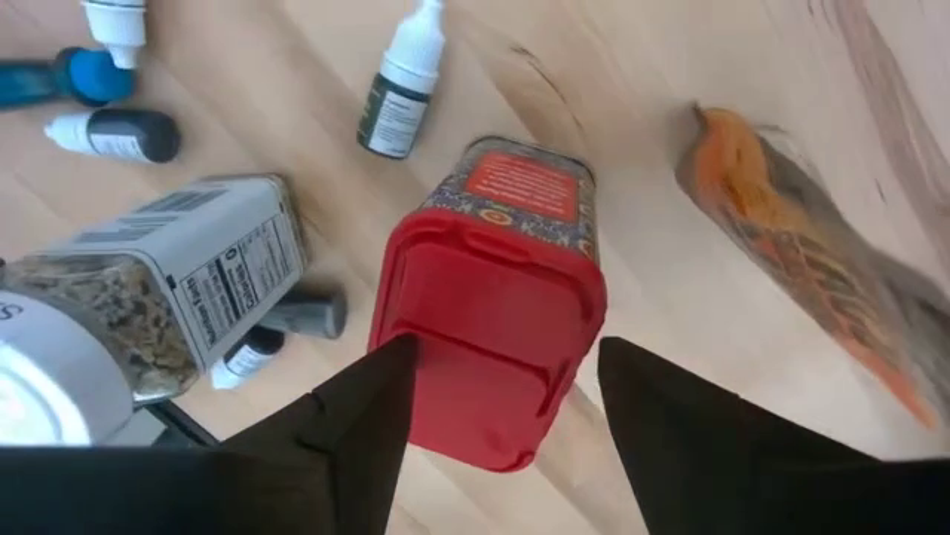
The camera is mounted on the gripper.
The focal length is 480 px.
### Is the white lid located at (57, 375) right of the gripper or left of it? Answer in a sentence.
Measured against the claw, the white lid located at (57, 375) lies left.

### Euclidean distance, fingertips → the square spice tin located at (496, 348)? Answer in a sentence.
From the end effector fingertips to the square spice tin located at (496, 348) it is 0.5 cm.

